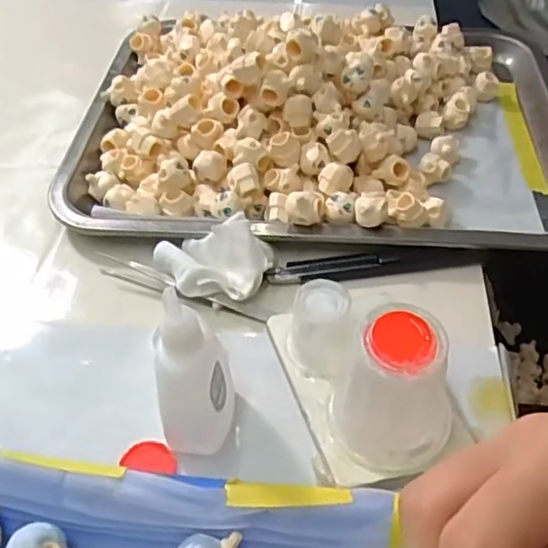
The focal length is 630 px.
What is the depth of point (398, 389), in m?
0.257
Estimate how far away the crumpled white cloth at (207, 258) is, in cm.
36.0
